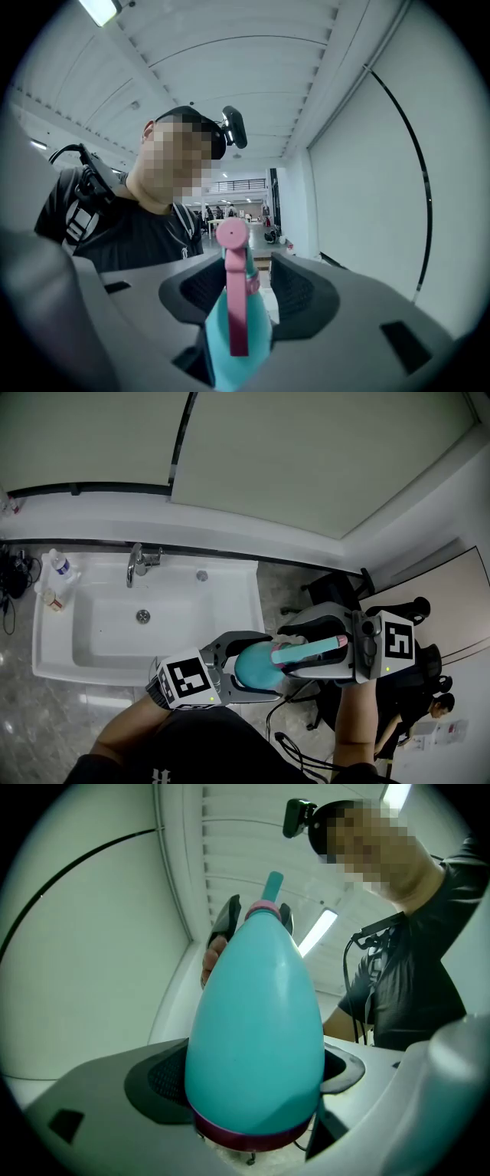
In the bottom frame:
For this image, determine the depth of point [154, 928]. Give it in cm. 107.7
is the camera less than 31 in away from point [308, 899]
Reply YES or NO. NO
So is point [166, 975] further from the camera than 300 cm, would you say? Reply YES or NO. NO
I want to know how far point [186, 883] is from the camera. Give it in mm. 1080
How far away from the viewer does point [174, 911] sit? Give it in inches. 51.2
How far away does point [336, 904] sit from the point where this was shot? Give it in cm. 121.6
